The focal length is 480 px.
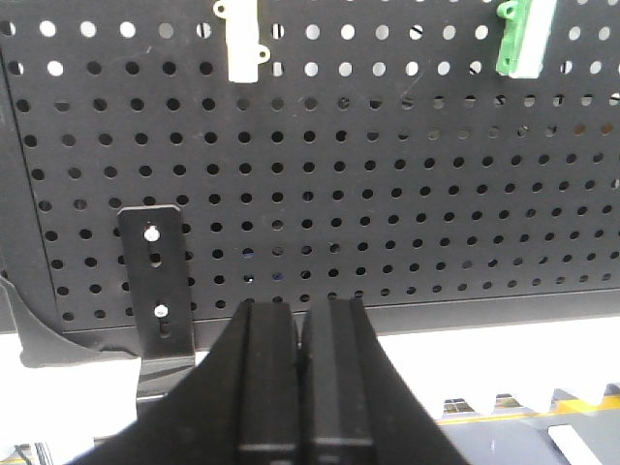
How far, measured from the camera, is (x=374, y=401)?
2.97 inches

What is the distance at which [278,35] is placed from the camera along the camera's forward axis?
8.50 inches

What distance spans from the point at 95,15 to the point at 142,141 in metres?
0.06

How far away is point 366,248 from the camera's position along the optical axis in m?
0.27

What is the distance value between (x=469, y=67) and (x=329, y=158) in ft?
0.26

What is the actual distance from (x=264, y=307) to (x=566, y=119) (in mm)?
218

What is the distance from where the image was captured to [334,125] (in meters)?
0.23

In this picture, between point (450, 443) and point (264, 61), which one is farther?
point (264, 61)

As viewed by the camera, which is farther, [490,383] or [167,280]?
[490,383]

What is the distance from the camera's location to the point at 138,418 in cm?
6.8

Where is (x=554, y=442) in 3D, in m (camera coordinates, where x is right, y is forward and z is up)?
(0.659, 1.236, -0.591)

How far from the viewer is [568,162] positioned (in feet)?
0.86

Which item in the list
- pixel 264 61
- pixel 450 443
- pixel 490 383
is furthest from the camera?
pixel 490 383

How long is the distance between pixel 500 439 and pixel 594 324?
3.697 ft

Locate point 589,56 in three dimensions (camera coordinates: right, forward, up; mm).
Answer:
(145, 240, 78)

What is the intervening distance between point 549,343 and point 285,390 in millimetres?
277

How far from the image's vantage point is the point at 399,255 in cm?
27.0

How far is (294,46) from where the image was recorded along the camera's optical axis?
0.22m

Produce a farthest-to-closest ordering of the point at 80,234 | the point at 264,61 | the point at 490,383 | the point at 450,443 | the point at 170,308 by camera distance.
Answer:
the point at 490,383, the point at 170,308, the point at 80,234, the point at 264,61, the point at 450,443

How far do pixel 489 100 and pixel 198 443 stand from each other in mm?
225

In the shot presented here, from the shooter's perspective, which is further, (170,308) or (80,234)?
(170,308)

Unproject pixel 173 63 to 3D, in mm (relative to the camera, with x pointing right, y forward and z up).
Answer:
(-55, 211, 65)

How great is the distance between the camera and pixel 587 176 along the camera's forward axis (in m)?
0.27
